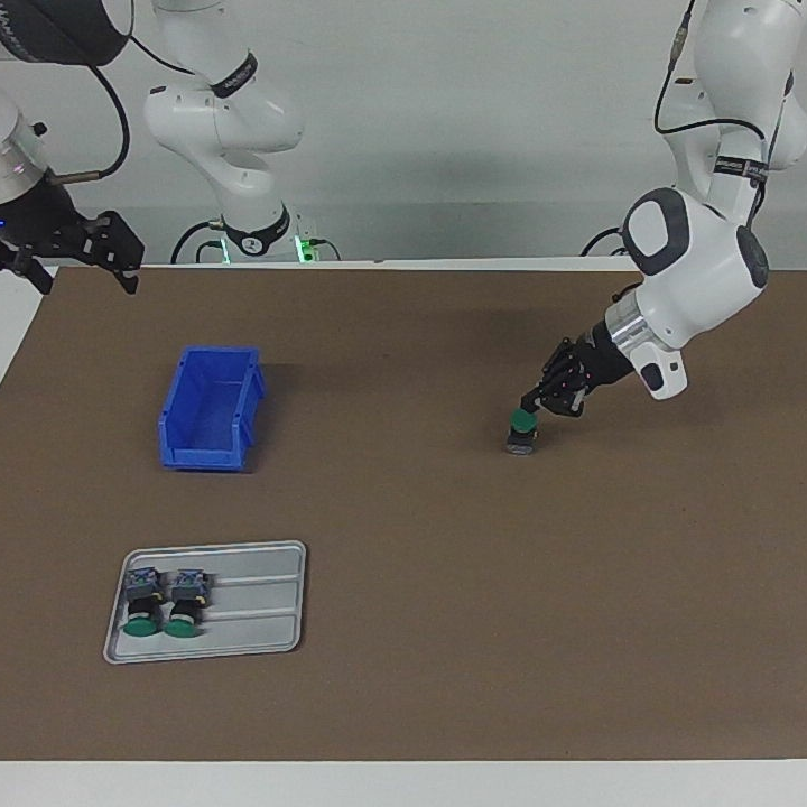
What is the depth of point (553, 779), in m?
0.773
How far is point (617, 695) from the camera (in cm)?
82.7
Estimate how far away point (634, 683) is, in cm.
83.9
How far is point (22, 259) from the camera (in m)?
0.664
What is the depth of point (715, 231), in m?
0.733
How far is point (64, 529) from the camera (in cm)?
93.9
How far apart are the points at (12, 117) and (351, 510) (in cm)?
59.6
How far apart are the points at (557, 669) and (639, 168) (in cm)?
140.8
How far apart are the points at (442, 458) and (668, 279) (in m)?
0.426
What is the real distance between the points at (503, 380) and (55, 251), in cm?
64.1
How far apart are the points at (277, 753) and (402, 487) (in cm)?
36.6
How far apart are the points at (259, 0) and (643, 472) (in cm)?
125.3
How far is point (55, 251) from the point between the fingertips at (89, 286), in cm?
8.5
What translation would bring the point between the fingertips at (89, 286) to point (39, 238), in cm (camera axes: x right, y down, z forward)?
2.3, -2.2, -12.0
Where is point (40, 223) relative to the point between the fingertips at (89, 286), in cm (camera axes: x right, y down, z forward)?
3.0, -3.3, -12.9
